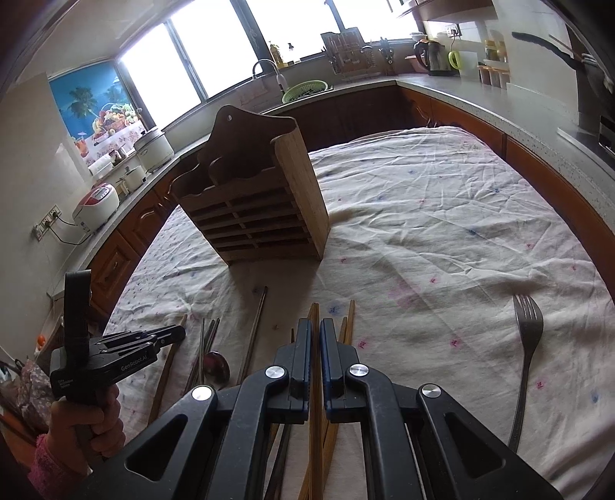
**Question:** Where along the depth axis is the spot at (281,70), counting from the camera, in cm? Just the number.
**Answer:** 129.9

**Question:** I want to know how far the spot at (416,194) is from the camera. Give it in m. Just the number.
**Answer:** 0.285

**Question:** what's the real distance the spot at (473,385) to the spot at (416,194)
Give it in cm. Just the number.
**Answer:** 24.2

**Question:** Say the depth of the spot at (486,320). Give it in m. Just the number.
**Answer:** 0.152

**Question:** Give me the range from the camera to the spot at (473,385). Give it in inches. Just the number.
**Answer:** 4.9

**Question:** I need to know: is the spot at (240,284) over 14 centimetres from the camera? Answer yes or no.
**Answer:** Yes

